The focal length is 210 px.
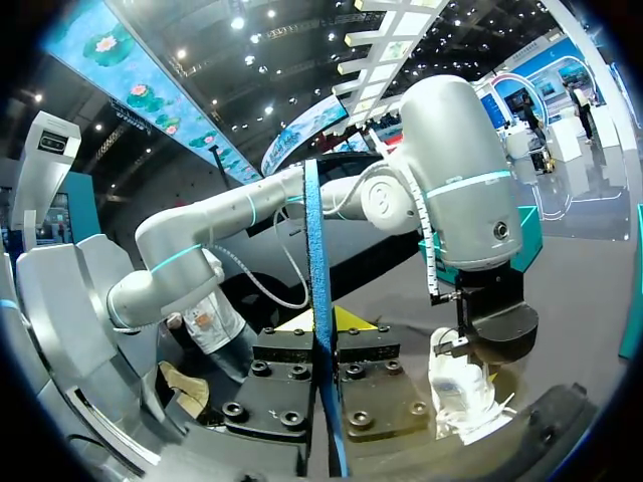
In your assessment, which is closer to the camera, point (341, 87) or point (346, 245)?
point (346, 245)

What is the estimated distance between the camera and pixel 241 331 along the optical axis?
1.236 m

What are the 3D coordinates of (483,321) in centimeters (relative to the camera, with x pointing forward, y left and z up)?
(14.3, -14.5, -8.3)

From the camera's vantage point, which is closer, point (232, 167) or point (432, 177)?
point (432, 177)

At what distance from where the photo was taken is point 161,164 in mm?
5048

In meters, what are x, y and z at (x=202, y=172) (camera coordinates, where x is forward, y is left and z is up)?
(5.567, 3.785, 1.823)

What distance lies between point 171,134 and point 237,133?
2084 mm

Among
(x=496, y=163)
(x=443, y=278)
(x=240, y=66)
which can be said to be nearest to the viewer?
(x=496, y=163)

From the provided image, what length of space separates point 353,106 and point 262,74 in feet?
10.490

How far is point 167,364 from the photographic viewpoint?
1.321 m

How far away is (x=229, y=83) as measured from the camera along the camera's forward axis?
403.1 centimetres

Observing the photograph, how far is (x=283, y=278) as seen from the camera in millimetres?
2633

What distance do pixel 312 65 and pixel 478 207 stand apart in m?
6.268

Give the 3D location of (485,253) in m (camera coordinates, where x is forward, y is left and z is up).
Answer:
(0.143, -0.135, -0.019)

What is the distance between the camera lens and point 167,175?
523.8cm

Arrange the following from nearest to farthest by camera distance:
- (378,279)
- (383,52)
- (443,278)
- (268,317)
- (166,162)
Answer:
(443,278) → (378,279) → (268,317) → (383,52) → (166,162)

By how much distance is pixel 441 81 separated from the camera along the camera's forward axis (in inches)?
5.52

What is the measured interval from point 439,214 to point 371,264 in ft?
8.864

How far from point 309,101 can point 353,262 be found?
5454 mm

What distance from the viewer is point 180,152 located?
200.88 inches

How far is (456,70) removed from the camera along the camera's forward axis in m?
5.091

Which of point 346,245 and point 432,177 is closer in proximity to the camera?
point 432,177

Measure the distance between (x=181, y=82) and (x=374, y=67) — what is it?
5385 millimetres
